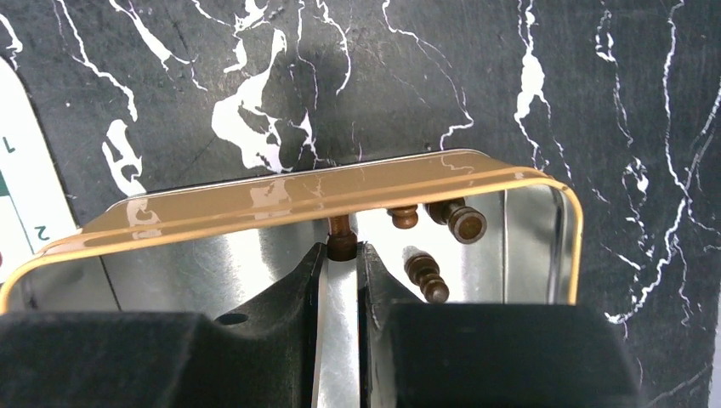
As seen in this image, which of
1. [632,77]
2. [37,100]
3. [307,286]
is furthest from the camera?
[632,77]

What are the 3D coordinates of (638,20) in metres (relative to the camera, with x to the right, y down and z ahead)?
(0.124, -0.084, 0.163)

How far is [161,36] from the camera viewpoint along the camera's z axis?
14.0cm

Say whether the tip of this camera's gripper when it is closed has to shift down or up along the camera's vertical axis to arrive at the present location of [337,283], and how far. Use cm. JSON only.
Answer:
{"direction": "down", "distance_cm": 1.9}

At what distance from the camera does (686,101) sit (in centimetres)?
17.8

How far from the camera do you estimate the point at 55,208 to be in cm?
15.1

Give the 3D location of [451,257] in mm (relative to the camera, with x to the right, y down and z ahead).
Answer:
(45, 25, 182)

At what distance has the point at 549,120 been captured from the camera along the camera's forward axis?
0.561 feet

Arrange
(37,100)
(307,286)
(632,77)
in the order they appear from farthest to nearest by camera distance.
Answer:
(632,77) → (37,100) → (307,286)

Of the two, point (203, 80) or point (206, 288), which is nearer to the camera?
point (203, 80)

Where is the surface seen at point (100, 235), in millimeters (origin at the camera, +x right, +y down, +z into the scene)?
(-86, 9, 121)

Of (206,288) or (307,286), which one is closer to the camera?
(307,286)

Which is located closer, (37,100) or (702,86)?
(37,100)

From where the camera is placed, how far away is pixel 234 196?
138mm

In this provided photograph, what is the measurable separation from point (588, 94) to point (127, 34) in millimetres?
197

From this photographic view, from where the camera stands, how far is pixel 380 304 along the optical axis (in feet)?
0.271

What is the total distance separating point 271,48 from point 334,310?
4.82 inches

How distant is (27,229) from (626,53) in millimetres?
272

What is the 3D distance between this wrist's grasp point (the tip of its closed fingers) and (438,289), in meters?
0.044

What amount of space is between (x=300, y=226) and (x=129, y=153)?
76 mm

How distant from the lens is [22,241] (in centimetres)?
15.3

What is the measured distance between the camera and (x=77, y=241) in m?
0.120

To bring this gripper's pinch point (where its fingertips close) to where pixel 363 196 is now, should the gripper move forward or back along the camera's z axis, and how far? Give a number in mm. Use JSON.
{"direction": "back", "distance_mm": 26}

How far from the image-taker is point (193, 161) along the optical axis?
0.507 ft

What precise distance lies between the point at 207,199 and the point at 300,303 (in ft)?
0.248

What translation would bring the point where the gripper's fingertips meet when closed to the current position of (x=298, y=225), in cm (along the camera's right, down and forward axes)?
(-2.1, -1.0, 1.7)
